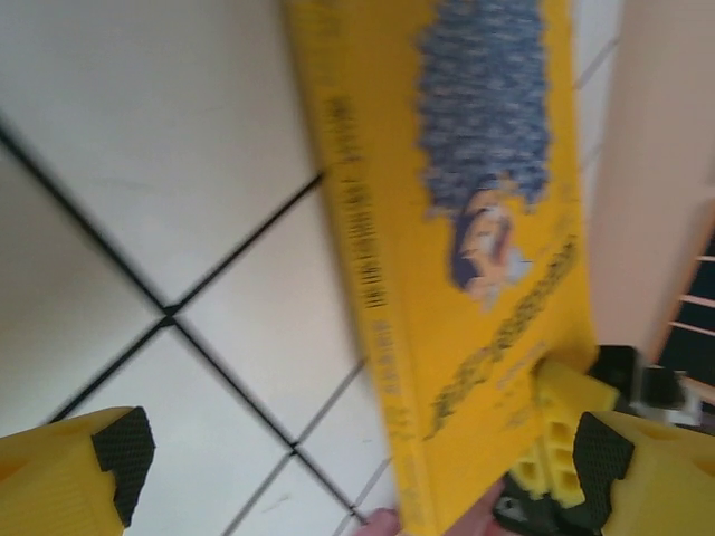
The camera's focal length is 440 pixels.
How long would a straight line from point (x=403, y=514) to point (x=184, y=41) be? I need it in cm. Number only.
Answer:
17.7
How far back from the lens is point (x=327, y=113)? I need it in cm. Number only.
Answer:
12.9
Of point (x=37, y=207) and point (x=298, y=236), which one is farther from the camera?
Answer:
point (x=298, y=236)
